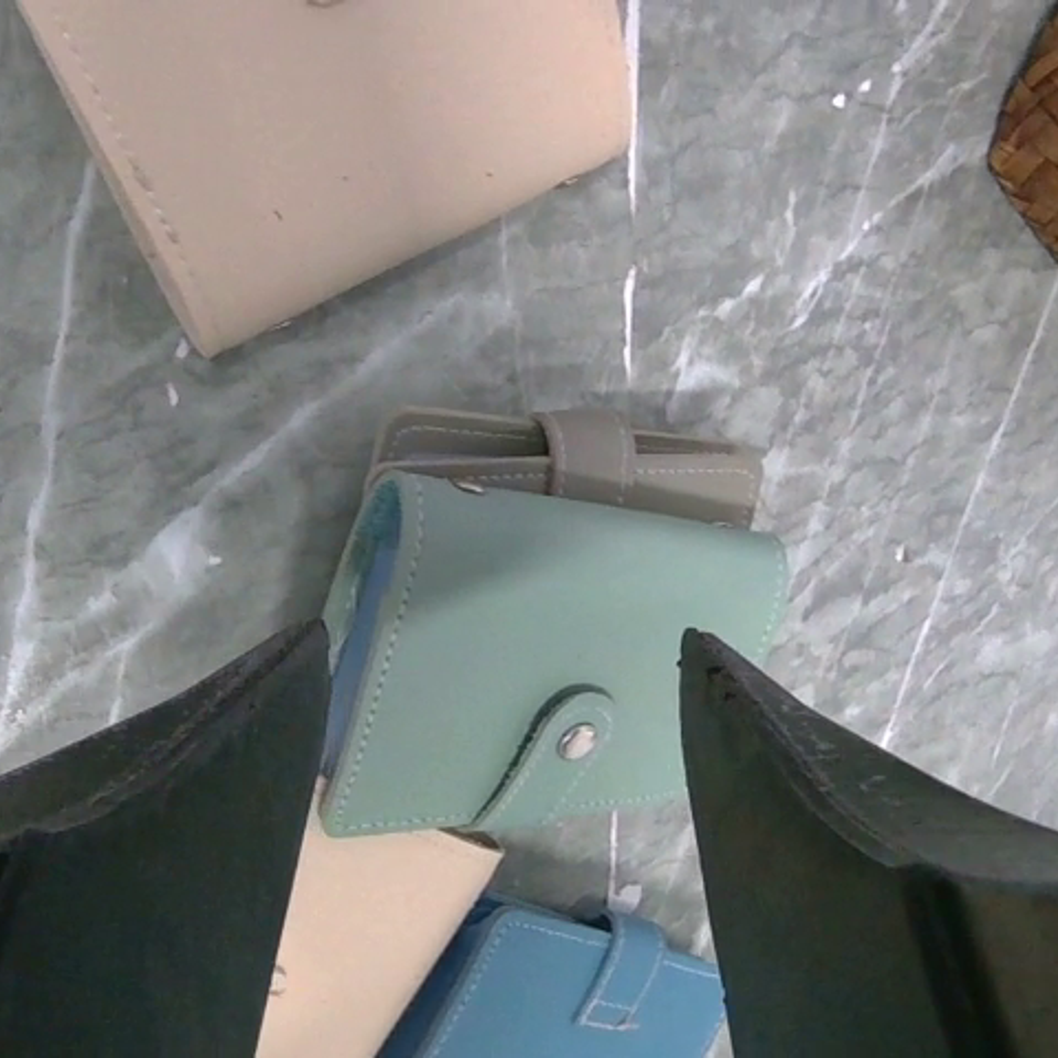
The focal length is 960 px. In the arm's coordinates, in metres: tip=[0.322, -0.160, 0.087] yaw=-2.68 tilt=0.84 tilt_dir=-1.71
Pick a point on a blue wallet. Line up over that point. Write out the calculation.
Blue wallet: pixel (552, 986)
Where the gripper would land: (410, 593)
Offset right in the picture ≈ 0.049 m
Offset up in the picture ≈ -0.123 m
Picture right, in the arm's axes = (cos(yaw), sin(yaw)) = (cos(-2.68), sin(-2.68)) = (-0.895, -0.445)
Picture up, in the arm's axes = (-sin(yaw), cos(yaw)) = (0.445, -0.895)
Move = offset right × picture right + offset up × picture up = 0.049 × (-0.895, -0.445) + (-0.123) × (0.445, -0.895) = (-0.099, 0.088) m
Target = tip + move = (0.322, -0.160) + (-0.099, 0.088) = (0.223, -0.072) m
Distance to move = √((-0.099)² + 0.088²) = 0.132 m
Lined up before the move (within 0.02 m)? 0.132 ≥ 0.02, so no
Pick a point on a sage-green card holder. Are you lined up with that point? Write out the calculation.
Sage-green card holder: pixel (519, 600)
Where the gripper would land: (410, 593)
Offset right in the picture ≈ 0.023 m
Offset up in the picture ≈ -0.005 m
Picture right, in the arm's axes = (cos(yaw), sin(yaw)) = (cos(-2.68), sin(-2.68)) = (-0.895, -0.445)
Picture up, in the arm's axes = (-sin(yaw), cos(yaw)) = (0.445, -0.895)
Move = offset right × picture right + offset up × picture up = 0.023 × (-0.895, -0.445) + (-0.005) × (0.445, -0.895) = (-0.023, -0.006) m
Target = tip + move = (0.322, -0.160) + (-0.023, -0.006) = (0.299, -0.166) m
Distance to move = √((-0.023)² + (-0.006)²) = 0.024 m
Lined up (within 0.02 m)? 0.024 ≥ 0.02, so no
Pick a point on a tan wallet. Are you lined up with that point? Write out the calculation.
Tan wallet: pixel (318, 131)
Where the gripper would land: (410, 593)
Offset right in the picture ≈ -0.010 m
Offset up in the picture ≈ 0.082 m
Picture right, in the arm's axes = (cos(yaw), sin(yaw)) = (cos(-2.68), sin(-2.68)) = (-0.895, -0.445)
Picture up, in the arm's axes = (-sin(yaw), cos(yaw)) = (0.445, -0.895)
Move = offset right × picture right + offset up × picture up = -0.010 × (-0.895, -0.445) + 0.082 × (0.445, -0.895) = (0.045, -0.069) m
Target = tip + move = (0.322, -0.160) + (0.045, -0.069) = (0.367, -0.229) m
Distance to move = √(0.045² + (-0.069)²) = 0.082 m
Lined up (within 0.02 m)? 0.082 ≥ 0.02, so no
